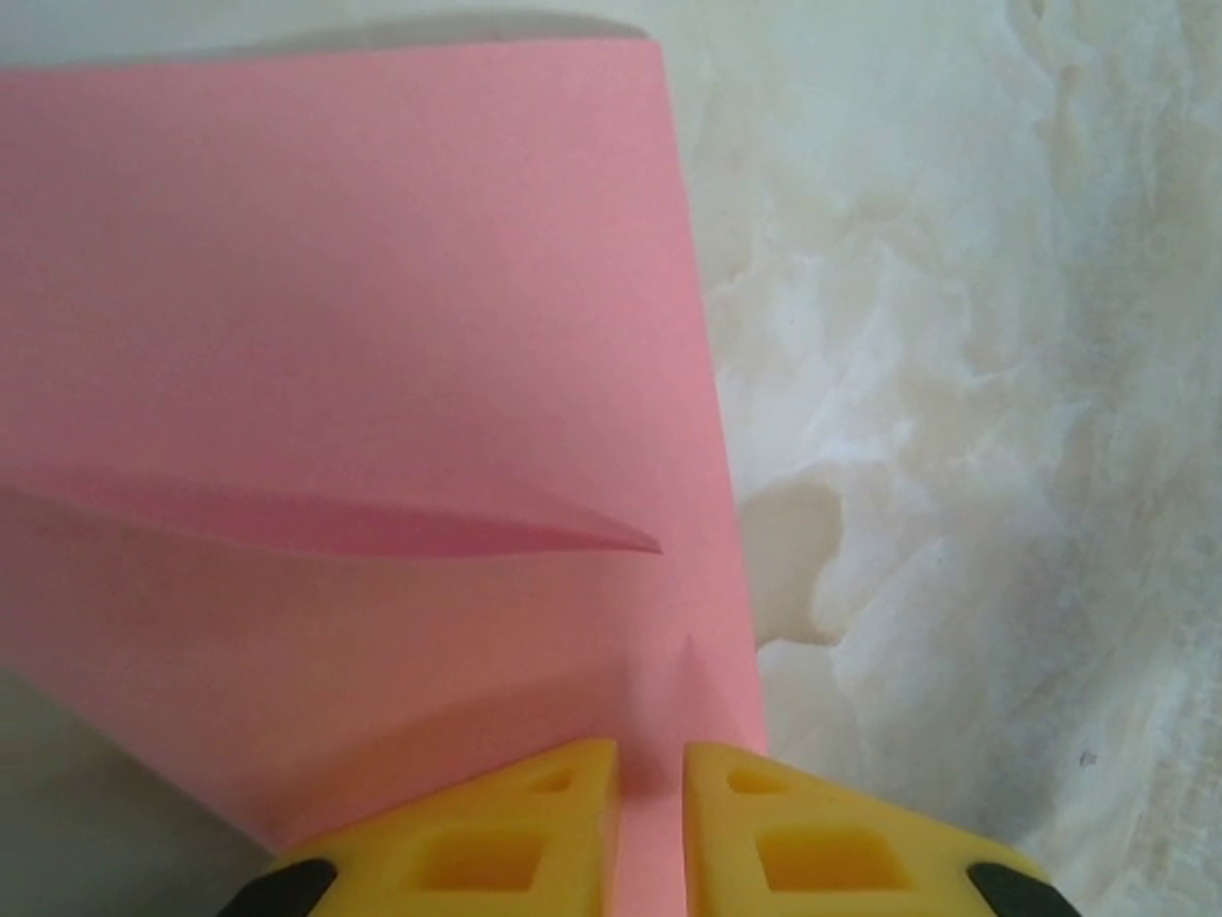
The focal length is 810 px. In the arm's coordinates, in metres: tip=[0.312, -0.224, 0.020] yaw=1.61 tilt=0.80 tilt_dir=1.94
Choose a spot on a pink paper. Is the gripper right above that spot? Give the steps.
Pink paper: at (355, 312)
Where the gripper would land: (628, 764)
Gap right in the picture ≈ -0.028 m
Gap up in the picture ≈ 0.053 m
Picture right, in the arm's axes = (cos(yaw), sin(yaw)) = (cos(1.61), sin(1.61)) = (-0.039, 0.999)
Picture up, in the arm's axes = (-sin(yaw), cos(yaw)) = (-0.999, -0.039)
Move = gap right × picture right + gap up × picture up = -0.028 × (-0.039, 0.999) + 0.053 × (-0.999, -0.039) = (-0.052, -0.030) m
New position = tip + move = (0.312, -0.224) + (-0.052, -0.030) = (0.260, -0.254) m
Length of the move = √((-0.052)² + (-0.030)²) = 0.060 m
Lined up (within 0.02 m)? 0.060 ≥ 0.02, so no
